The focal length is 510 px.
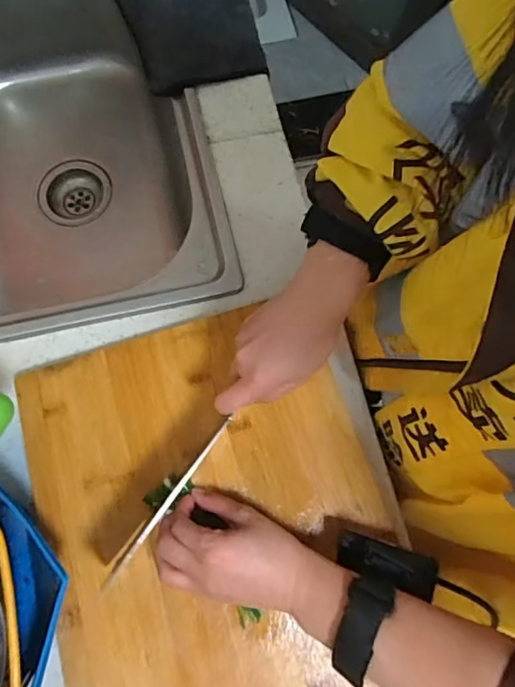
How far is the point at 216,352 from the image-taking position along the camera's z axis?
479 mm

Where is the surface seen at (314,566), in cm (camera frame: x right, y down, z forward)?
(3.7, 15.2, 38.9)

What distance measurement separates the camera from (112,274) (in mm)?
691

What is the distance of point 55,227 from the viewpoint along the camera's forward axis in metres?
0.681

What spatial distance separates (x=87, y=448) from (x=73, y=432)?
0.064 feet

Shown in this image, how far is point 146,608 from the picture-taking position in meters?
0.428

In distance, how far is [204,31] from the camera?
57.8cm

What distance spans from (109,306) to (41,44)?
1.605 ft

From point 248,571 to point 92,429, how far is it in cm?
17.4

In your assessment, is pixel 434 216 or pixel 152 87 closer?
pixel 434 216

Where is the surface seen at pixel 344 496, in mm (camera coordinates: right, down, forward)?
(70, 124, 459)

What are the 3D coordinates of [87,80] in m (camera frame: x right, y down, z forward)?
(-0.264, -0.412, 0.718)

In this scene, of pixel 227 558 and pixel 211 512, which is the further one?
pixel 211 512

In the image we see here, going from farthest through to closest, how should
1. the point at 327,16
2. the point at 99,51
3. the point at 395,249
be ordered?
the point at 327,16 → the point at 99,51 → the point at 395,249

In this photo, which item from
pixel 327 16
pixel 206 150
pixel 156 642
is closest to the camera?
pixel 156 642

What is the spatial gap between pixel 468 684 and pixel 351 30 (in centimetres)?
151.5

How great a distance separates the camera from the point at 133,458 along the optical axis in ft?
1.471

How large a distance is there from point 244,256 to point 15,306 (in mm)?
331

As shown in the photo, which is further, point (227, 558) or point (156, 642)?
point (156, 642)

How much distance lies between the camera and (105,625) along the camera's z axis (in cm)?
42.4

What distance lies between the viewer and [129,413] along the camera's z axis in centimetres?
45.5

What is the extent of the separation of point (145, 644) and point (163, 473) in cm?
12.4

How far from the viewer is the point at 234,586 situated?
385mm
